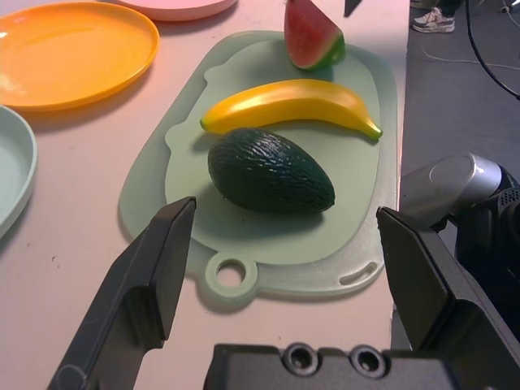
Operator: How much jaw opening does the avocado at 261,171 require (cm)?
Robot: 5.4 cm
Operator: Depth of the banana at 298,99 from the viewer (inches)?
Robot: 11.2 in
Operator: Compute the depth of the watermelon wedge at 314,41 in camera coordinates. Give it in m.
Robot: 0.316 m
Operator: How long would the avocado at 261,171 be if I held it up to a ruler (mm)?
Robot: 83 mm
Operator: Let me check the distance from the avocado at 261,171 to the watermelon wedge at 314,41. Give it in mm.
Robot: 186 mm
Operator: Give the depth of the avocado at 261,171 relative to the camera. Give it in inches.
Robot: 8.1 in
